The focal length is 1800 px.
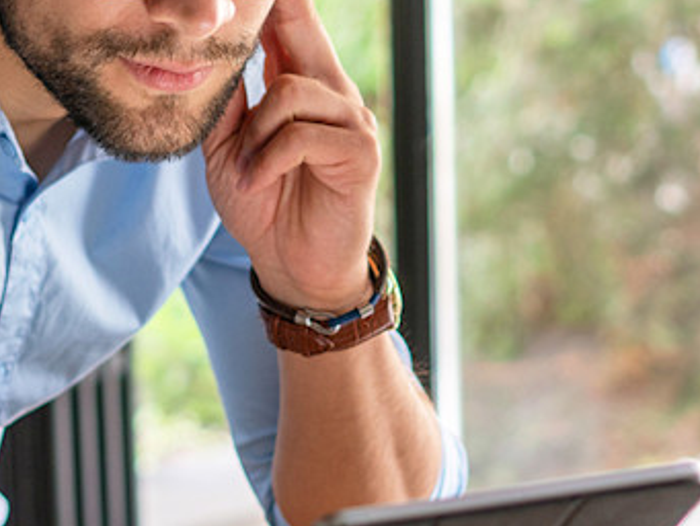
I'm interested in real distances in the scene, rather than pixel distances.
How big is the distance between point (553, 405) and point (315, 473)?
2.54 meters

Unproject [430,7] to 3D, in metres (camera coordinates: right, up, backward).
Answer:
(0.10, 0.33, -2.31)

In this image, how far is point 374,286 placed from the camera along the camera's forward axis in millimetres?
1513

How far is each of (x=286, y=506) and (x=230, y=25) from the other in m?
0.45

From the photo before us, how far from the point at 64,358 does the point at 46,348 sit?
0.10 ft

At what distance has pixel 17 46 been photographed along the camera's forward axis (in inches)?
52.6

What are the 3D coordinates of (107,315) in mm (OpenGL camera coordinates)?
(-210, -45, -1557)

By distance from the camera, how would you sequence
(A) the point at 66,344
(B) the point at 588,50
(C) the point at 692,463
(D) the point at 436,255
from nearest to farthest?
(C) the point at 692,463, (A) the point at 66,344, (D) the point at 436,255, (B) the point at 588,50

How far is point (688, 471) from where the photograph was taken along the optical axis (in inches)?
38.9

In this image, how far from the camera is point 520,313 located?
161 inches

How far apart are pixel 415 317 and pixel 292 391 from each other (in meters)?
0.88

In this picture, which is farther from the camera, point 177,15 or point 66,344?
point 66,344

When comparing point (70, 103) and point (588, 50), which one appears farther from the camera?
point (588, 50)

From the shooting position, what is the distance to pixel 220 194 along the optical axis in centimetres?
149

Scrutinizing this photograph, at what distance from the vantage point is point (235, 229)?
1.49m

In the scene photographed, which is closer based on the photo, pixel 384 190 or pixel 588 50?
pixel 384 190

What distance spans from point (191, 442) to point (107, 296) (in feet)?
7.16

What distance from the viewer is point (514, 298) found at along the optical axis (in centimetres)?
410

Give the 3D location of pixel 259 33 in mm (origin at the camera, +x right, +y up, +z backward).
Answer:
(-72, 183, -1435)

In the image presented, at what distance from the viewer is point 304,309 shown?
1.49 m

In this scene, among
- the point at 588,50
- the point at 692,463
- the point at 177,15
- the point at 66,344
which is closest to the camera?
the point at 692,463

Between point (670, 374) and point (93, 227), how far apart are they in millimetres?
2657

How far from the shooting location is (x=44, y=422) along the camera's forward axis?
2.59m
